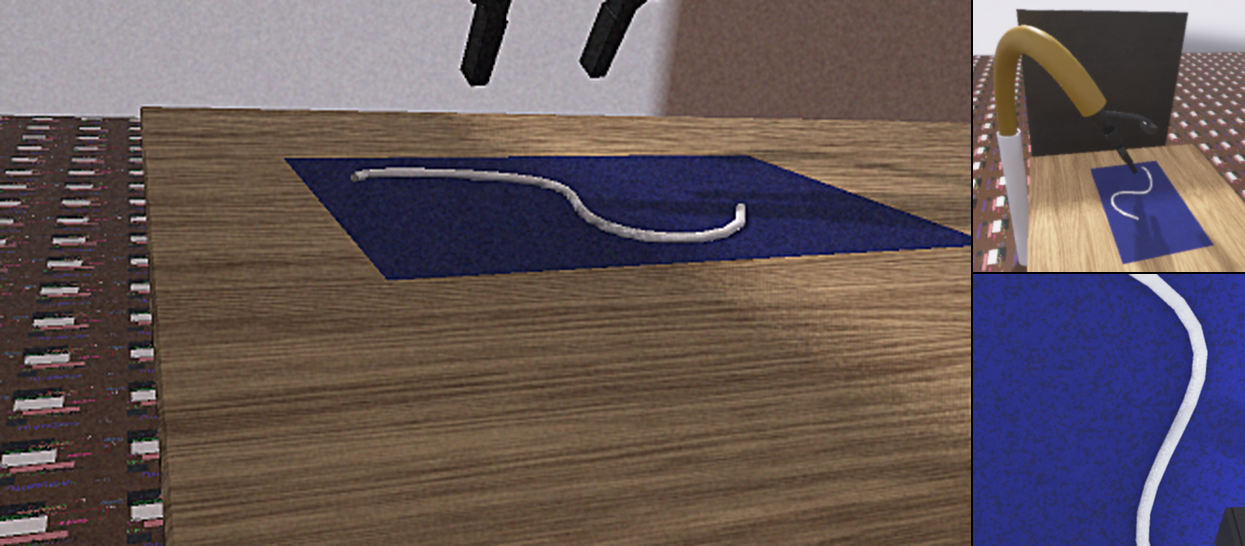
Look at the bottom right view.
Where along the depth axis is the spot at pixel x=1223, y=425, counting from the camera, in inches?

8.2 in

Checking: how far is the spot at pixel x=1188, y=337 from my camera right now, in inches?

7.8 in

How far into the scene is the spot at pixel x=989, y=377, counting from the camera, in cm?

19.3 cm

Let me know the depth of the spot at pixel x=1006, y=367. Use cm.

19.3 cm

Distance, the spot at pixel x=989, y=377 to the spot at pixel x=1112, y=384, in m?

0.054 m

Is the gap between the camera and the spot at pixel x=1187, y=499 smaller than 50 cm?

Yes

